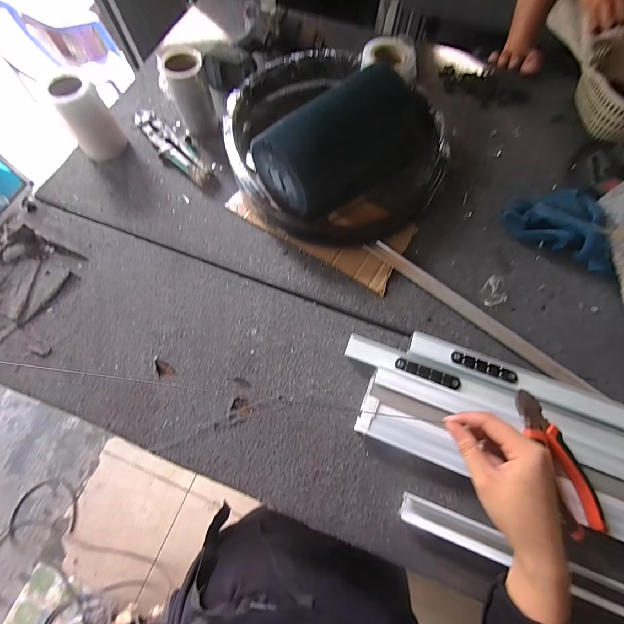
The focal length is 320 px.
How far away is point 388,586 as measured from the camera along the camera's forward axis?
18.28 inches

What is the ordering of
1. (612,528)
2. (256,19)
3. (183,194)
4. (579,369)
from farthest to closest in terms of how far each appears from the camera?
(256,19)
(183,194)
(579,369)
(612,528)

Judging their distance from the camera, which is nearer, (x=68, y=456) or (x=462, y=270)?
(x=462, y=270)

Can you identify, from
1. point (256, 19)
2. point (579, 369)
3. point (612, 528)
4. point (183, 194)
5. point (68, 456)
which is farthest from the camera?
point (68, 456)

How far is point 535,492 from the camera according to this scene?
0.272m

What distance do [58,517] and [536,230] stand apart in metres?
1.736

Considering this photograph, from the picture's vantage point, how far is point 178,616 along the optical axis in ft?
1.235

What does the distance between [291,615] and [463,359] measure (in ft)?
1.068

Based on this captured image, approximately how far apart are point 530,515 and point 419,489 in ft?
0.416

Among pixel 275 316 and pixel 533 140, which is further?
pixel 533 140

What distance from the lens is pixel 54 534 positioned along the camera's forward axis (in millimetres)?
1187

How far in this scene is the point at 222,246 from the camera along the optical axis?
48.0cm

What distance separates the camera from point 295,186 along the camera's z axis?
41.4cm

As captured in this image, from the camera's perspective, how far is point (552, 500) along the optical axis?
271 mm

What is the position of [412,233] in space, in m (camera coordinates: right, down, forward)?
(0.154, -0.121, 0.490)

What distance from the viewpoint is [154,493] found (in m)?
1.246

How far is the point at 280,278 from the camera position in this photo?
0.464 m

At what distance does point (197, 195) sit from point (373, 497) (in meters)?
0.498

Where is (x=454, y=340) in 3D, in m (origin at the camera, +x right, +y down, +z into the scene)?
(0.196, 0.040, 0.437)

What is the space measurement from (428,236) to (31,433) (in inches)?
67.10

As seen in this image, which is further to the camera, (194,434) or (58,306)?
(58,306)

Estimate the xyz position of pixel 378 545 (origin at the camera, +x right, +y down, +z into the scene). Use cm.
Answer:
(7.5, 26.4, 36.0)

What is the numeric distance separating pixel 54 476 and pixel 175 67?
1.518 m
